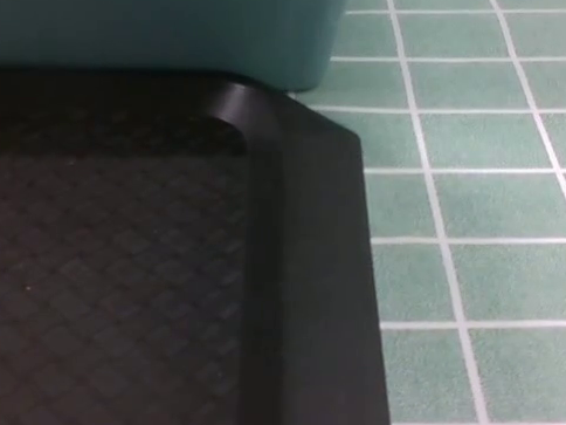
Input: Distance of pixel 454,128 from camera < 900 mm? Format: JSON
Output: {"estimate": true}
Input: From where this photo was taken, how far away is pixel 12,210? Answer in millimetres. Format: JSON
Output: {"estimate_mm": 348}
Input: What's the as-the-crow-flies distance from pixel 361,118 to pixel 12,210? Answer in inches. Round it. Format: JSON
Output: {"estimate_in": 5}
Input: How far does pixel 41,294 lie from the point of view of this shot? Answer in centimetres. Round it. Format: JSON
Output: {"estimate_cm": 32}
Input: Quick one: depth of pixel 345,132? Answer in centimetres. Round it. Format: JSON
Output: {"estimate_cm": 34}
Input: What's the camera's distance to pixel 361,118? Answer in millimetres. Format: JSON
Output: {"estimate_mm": 397}
